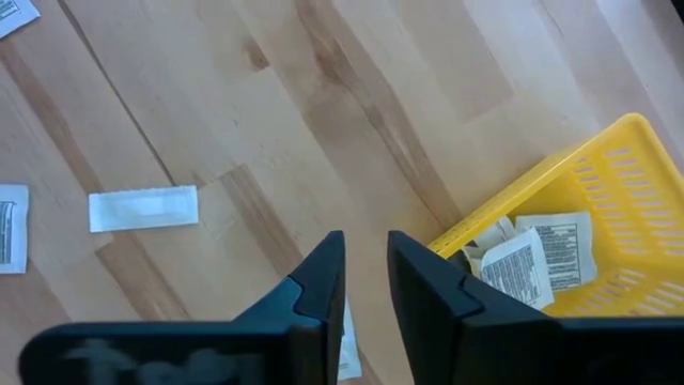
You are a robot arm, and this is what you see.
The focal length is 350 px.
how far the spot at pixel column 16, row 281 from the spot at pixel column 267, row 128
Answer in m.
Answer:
0.165 meters
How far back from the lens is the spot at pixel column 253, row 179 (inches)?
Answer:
8.3 inches
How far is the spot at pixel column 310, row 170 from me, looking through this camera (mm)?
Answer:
215 millimeters
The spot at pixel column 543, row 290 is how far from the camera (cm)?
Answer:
20.9 centimeters
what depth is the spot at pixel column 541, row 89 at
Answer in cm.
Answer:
23.4 centimeters
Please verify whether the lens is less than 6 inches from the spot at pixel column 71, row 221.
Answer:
No
